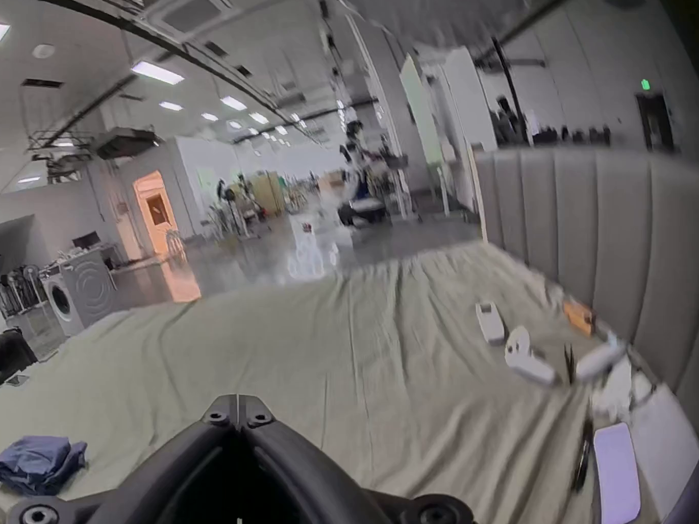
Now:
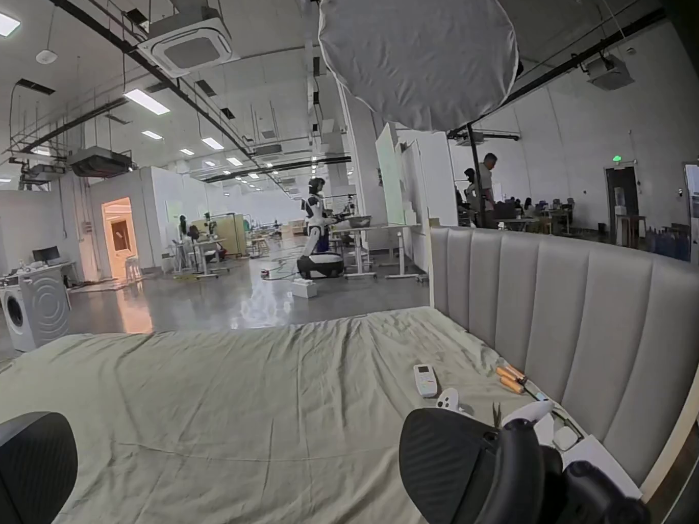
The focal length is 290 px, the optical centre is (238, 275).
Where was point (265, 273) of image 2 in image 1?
[307, 227]
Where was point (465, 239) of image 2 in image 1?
[513, 161]
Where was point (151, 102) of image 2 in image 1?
[163, 72]
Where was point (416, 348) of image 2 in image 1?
[475, 287]
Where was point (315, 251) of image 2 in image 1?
[355, 197]
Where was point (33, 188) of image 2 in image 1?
[62, 180]
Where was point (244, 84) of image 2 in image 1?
[253, 38]
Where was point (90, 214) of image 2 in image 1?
[123, 195]
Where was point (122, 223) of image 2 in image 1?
[157, 198]
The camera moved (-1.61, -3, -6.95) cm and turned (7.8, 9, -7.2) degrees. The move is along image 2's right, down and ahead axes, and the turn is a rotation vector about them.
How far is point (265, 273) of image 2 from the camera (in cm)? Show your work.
Match in image 1: (307, 227)
Lens distortion: small
With the camera's turn undone = (307, 227) rotated by (-7.8, -9, 7.2) degrees = (263, 273)
Parallax in x = 263 - 265 = -2 px, too small to triangulate
Depth by eye: about 528.5 cm
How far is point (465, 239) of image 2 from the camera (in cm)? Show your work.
Match in image 1: (513, 161)
Lens distortion: too large to triangulate
Depth by eye: about 75.6 cm
